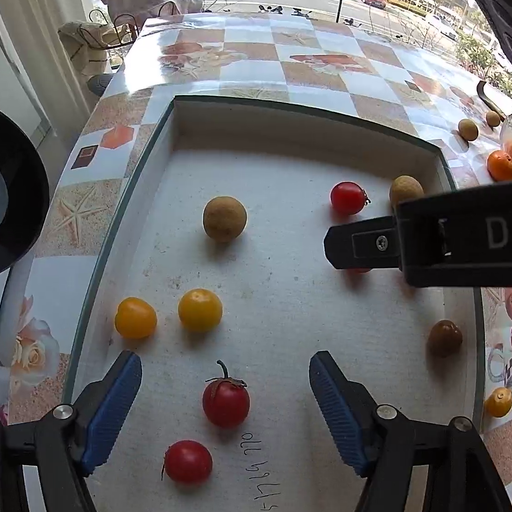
In this image, is the yellow tomato at (x=200, y=309) narrower than 1.1 cm? Answer yes or no.
No.
Find the real distance, not the image one, between the red tomato at (x=226, y=400) and the yellow tomato at (x=200, y=309).
Approximately 4.4 cm.
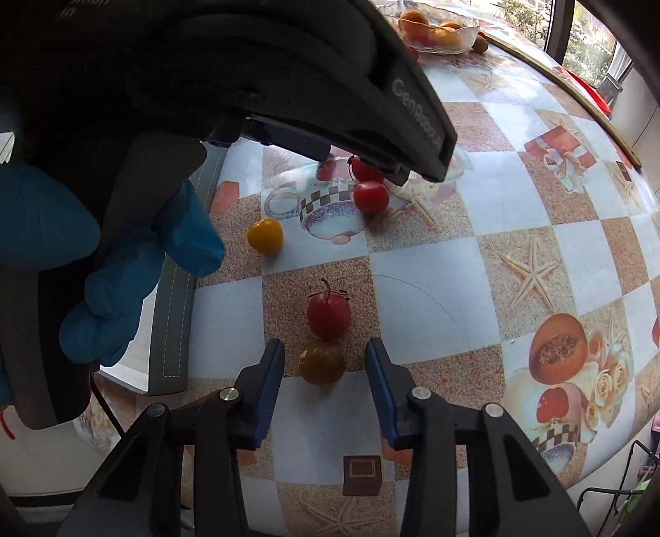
In this image, is the yellow cherry tomato at (x=264, y=236) narrower than 3.6 cm? Answer yes or no.
Yes.
Find the real distance, not the image one, between the red cherry tomato at (x=370, y=196) and the brownish-green tomato at (x=321, y=360).
Approximately 9.0 cm.
